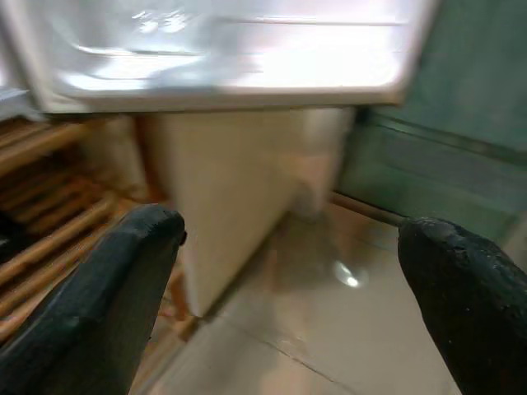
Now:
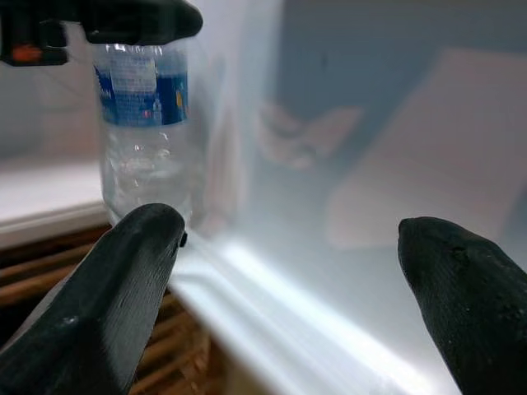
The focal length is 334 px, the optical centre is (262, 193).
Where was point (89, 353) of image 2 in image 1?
on the gripper
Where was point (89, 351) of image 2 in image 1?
on the gripper
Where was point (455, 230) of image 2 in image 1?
on the gripper
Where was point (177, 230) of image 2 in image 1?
on the gripper
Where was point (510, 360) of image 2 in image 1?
on the gripper
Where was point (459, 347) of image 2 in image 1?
on the gripper
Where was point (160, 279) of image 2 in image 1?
on the gripper
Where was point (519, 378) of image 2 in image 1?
on the gripper
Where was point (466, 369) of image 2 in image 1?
on the gripper
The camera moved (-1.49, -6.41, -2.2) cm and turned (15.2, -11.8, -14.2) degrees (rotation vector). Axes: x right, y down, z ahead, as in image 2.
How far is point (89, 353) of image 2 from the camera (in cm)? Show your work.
Same point in image 1: it moves with the camera, so can't triangulate
Depth by eye ≈ 5.6 cm
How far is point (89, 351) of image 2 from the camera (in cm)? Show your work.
Same point in image 1: it moves with the camera, so can't triangulate
Depth by eye ≈ 5.6 cm
